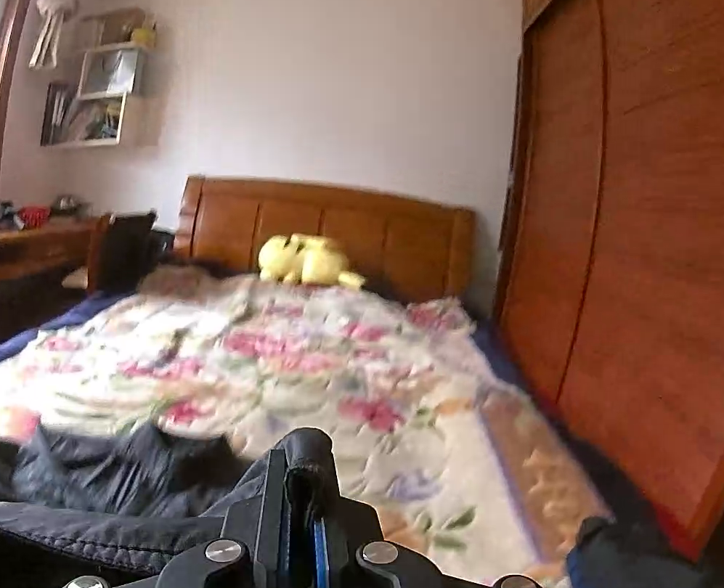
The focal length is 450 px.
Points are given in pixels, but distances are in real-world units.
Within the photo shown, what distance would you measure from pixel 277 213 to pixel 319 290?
462 millimetres

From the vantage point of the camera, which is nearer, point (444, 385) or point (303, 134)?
point (444, 385)

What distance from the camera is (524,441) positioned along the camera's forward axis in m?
0.749

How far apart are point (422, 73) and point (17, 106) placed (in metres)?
2.118

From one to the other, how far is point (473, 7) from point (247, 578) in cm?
260.2

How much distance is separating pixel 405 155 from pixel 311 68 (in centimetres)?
63.6

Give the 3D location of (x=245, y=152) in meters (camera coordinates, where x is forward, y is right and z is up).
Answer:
(2.059, -0.535, 0.692)

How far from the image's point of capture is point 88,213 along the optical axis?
6.538 ft

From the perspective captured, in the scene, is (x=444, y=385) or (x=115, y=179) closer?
(x=444, y=385)

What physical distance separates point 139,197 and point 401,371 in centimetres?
164.6

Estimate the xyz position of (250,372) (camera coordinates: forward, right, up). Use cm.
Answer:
(97.0, -24.4, -17.2)

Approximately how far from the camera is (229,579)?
0.226 feet

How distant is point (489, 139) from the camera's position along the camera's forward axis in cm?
215.0

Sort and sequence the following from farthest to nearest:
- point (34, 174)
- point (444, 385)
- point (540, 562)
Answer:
point (34, 174)
point (444, 385)
point (540, 562)

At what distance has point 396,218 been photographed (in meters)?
2.146

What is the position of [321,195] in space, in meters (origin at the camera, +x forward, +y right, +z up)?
(2.100, -0.182, 0.464)

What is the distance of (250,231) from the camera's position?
2.055m

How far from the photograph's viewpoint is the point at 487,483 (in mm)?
627

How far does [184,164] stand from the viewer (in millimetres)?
2033

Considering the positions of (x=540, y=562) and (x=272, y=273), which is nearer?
(x=540, y=562)

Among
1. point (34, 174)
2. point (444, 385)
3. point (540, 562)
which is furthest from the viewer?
point (34, 174)

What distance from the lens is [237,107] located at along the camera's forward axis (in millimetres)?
2036

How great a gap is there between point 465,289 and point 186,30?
1.951 m
